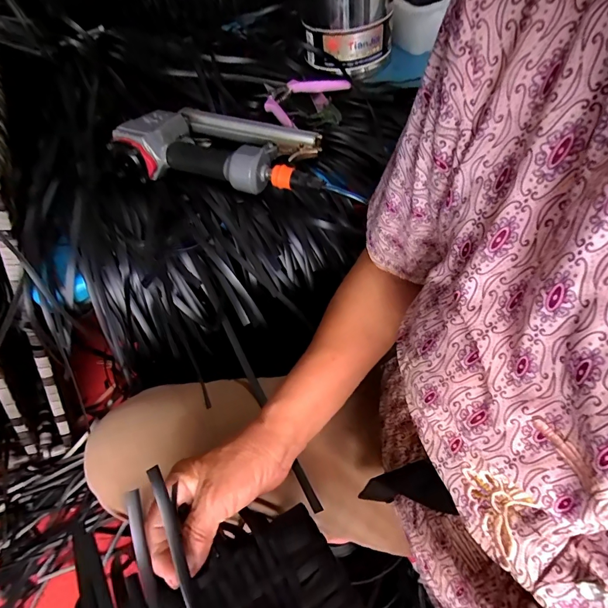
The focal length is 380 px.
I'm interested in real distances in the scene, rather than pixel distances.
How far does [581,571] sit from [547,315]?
5.47 inches

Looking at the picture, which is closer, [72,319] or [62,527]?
[72,319]

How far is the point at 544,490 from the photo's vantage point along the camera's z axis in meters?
0.181

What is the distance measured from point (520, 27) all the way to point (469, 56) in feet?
0.071

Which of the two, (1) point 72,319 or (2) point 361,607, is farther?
(1) point 72,319

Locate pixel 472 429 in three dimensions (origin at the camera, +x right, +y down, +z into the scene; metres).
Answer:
(0.093, 0.069, 0.208)

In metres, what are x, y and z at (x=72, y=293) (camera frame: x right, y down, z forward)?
(-0.280, -0.012, 0.458)

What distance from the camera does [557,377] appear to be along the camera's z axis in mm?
172

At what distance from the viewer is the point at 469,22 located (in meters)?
0.172

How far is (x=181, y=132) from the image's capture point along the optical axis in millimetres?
525

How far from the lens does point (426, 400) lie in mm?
237

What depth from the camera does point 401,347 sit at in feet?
0.873

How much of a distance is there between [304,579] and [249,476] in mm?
96

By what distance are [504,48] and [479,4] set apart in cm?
2.2

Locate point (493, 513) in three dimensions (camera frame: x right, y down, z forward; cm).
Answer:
(10.9, 12.1, 21.9)

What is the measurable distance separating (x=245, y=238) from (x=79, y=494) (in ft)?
2.302

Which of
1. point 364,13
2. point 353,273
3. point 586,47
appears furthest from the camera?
point 364,13

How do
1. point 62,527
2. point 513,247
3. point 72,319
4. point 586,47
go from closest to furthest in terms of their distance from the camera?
point 586,47, point 513,247, point 72,319, point 62,527

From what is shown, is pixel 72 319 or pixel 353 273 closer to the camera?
pixel 353 273

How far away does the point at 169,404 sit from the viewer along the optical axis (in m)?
0.380

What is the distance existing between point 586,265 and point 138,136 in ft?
1.604

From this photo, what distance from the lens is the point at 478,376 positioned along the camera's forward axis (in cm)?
20.8

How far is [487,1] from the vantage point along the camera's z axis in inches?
6.53
